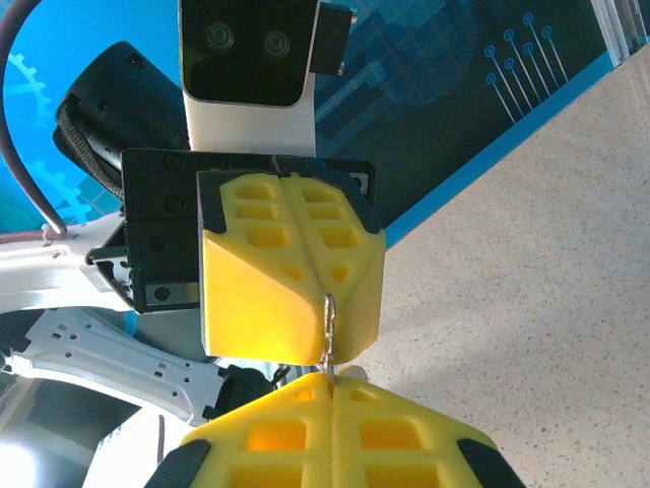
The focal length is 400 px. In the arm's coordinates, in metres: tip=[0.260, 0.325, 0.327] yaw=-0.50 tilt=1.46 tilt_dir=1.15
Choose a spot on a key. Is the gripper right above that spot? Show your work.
Key: pixel (327, 327)
Where the gripper would land: (332, 395)
Offset right in the image ≈ 0.011 m
Offset up in the image ≈ 0.004 m
Image right, in the arm's axes = (cos(yaw), sin(yaw)) = (cos(-0.50), sin(-0.50)) = (0.878, -0.479)
Image up, in the arm's axes = (-sin(yaw), cos(yaw)) = (0.479, 0.878)
Move = offset right * image right + offset up * image up = 0.011 * (0.878, -0.479) + 0.004 * (0.479, 0.878) = (0.012, -0.002) m
Target = tip + move = (0.260, 0.325) + (0.012, -0.002) = (0.272, 0.323) m
Distance to move = sqrt(0.012^2 + (-0.002)^2) = 0.012 m
Lined up (within 0.02 m)? 0.012 < 0.02, so yes
